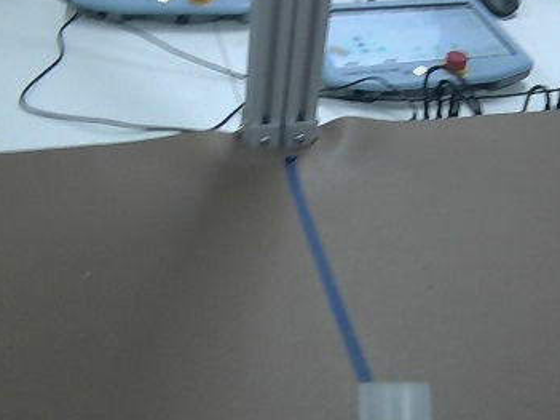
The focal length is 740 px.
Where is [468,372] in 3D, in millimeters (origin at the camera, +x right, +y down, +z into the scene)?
(125, 108, 486)

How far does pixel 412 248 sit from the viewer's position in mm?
569

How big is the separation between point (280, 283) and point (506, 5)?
0.726 metres

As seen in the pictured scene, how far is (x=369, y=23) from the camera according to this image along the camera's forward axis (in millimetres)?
990

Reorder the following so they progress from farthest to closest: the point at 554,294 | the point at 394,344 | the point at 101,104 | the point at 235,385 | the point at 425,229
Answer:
1. the point at 101,104
2. the point at 425,229
3. the point at 554,294
4. the point at 394,344
5. the point at 235,385

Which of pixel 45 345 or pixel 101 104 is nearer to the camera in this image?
pixel 45 345

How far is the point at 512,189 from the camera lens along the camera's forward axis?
2.071 feet

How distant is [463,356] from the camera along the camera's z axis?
1.626 ft

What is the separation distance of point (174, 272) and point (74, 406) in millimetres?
118

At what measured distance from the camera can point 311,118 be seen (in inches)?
25.89

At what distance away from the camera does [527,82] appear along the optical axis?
0.965m

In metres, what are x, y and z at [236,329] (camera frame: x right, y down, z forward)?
(-0.028, 0.080, 0.502)

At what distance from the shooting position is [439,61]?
932mm

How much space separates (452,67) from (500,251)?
0.396 meters

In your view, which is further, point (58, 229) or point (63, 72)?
point (63, 72)

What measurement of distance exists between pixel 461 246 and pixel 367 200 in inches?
3.39

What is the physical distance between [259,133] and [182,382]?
0.849ft

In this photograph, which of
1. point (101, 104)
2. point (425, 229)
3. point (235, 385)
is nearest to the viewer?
point (235, 385)

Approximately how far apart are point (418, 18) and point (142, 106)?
0.409 meters

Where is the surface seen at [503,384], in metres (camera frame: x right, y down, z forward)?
(0.147, 0.115, 0.481)

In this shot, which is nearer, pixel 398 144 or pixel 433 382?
pixel 433 382

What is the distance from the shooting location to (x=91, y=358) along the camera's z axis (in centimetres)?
47.9

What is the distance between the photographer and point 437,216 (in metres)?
0.600
